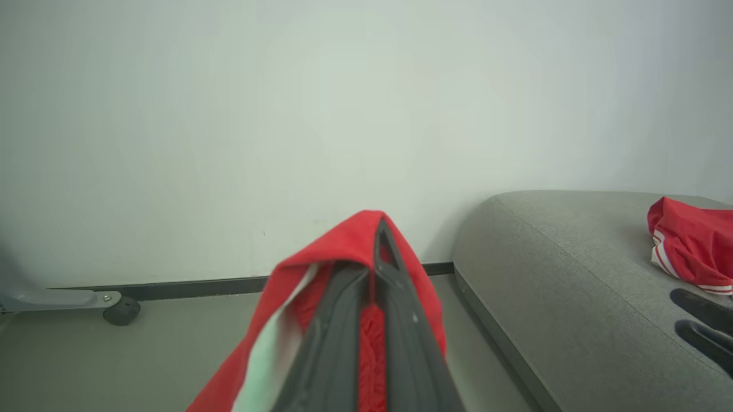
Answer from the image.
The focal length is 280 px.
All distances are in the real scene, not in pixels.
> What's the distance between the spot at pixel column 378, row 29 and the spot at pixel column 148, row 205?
0.554 metres
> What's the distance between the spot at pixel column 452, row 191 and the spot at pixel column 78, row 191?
0.794 metres
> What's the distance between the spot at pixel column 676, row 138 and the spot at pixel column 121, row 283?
1.606 metres
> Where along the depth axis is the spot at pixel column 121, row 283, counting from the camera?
0.603 metres
